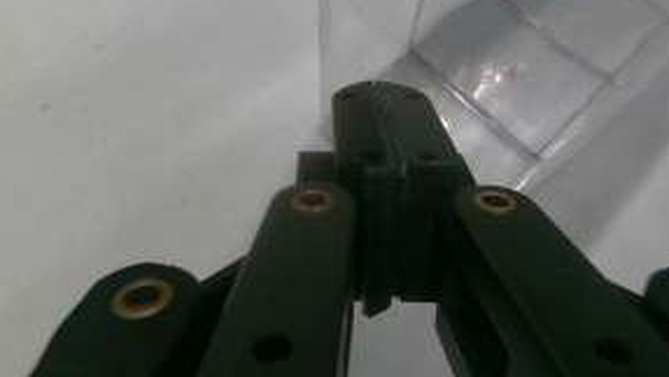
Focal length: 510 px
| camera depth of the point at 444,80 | 161 mm |
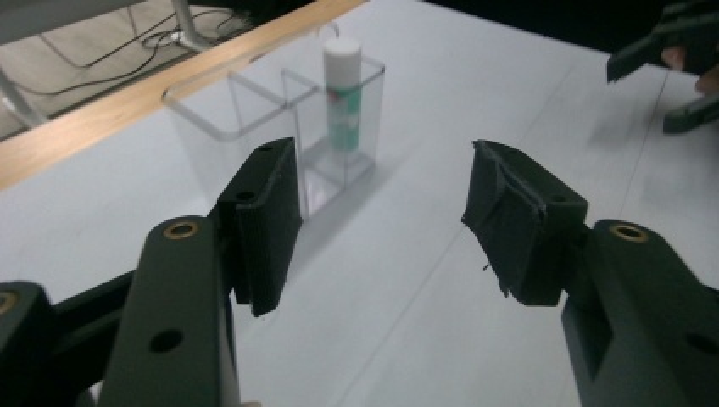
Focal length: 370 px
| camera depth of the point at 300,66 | 256 mm |
